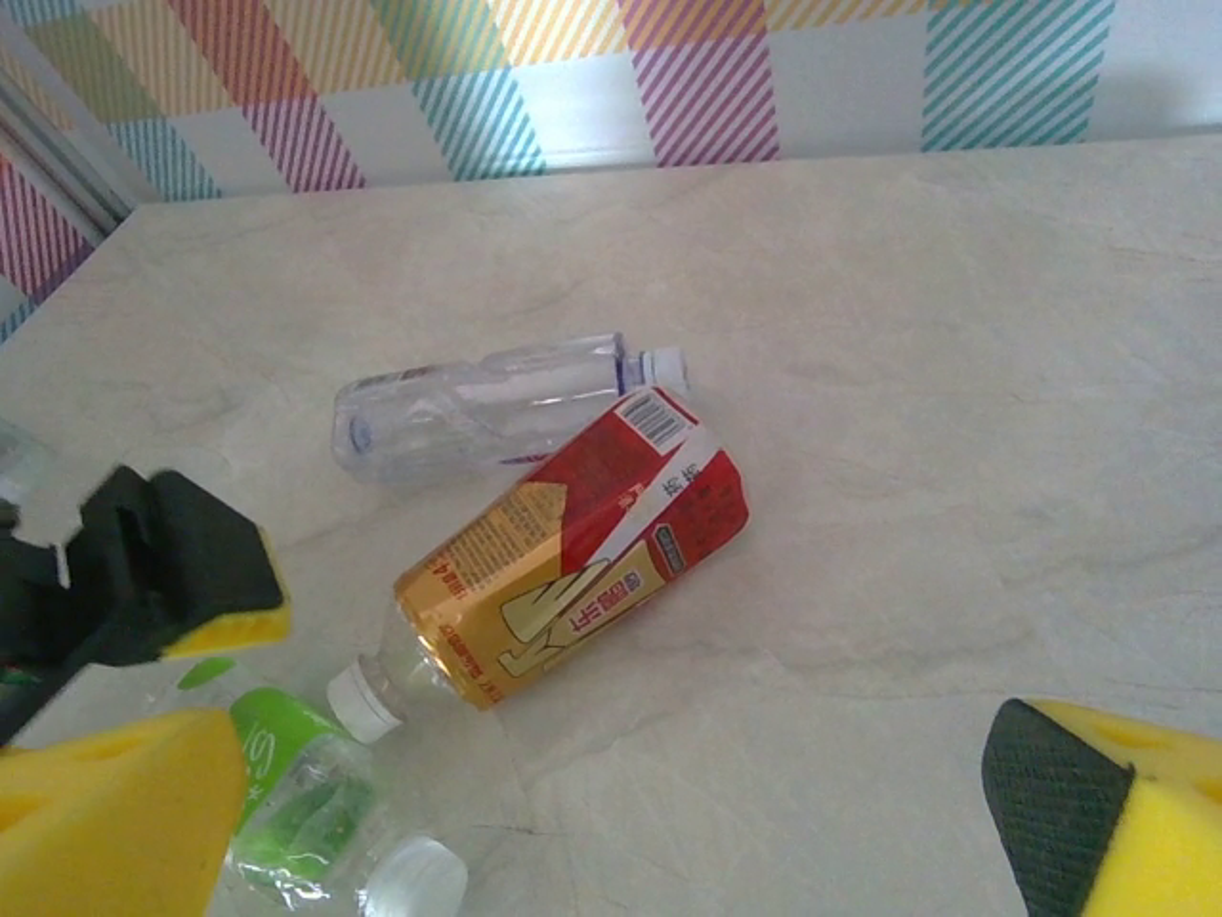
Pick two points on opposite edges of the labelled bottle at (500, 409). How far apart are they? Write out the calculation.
Physical span ≈ 18.2 cm
Edge pixels: (332, 439), (684, 378)
Apparent span = sqrt((684 - 332)^2 + (439 - 378)^2) = 357 px
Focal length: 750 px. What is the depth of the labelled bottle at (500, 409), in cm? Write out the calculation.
Depth = focal length * physical span / apparent span = 750 * 18.2 / 357 = 38.2 cm
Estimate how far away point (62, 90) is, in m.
0.664
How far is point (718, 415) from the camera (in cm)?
37.8
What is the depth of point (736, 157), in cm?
51.1
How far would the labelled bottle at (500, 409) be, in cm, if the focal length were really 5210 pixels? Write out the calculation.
Depth = focal length * physical span / apparent span = 5210 * 18.2 / 357 = 265.6 cm
